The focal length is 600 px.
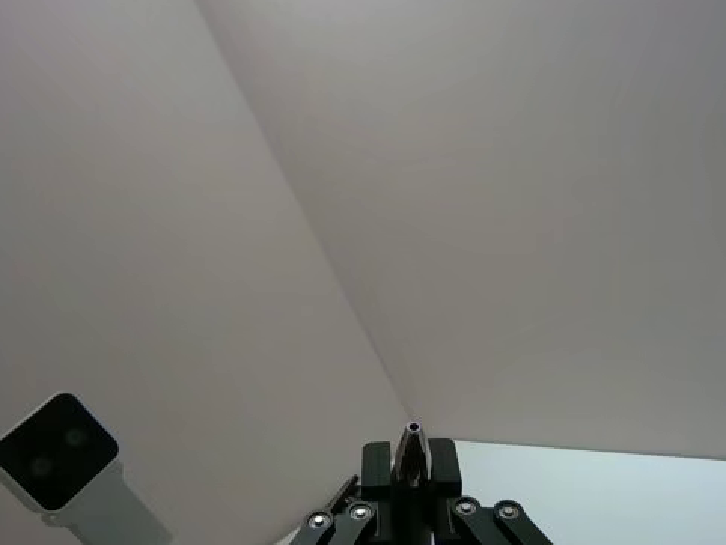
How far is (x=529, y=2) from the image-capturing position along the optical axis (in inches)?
18.44

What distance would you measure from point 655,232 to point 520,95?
0.17 m

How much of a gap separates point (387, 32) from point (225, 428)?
47.6 cm

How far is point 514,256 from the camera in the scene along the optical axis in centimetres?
60.5

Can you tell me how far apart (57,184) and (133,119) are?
113 millimetres

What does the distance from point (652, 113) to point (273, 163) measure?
48.6cm

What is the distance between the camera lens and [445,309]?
2.403ft

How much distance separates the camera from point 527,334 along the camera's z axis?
63.7 cm

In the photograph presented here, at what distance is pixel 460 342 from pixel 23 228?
19.52 inches

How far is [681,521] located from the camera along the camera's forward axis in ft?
1.51

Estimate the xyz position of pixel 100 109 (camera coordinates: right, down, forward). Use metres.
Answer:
(-0.286, -0.178, 0.664)

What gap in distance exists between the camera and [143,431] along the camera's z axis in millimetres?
649

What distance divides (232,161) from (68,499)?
54.0 cm

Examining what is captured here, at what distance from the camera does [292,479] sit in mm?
750

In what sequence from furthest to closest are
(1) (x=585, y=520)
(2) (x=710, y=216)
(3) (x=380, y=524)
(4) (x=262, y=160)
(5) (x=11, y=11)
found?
(4) (x=262, y=160)
(5) (x=11, y=11)
(1) (x=585, y=520)
(2) (x=710, y=216)
(3) (x=380, y=524)

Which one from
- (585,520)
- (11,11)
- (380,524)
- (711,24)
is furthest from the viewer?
(11,11)

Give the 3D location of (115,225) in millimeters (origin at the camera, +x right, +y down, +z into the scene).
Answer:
(-268, -51, 658)

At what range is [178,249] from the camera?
0.70 meters

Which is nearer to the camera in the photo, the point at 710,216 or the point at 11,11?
the point at 710,216

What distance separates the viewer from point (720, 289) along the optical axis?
0.44m

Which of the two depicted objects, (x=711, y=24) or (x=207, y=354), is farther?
(x=207, y=354)

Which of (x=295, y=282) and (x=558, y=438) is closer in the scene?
(x=558, y=438)

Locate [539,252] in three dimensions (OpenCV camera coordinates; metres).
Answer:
(0.174, -0.020, 0.575)
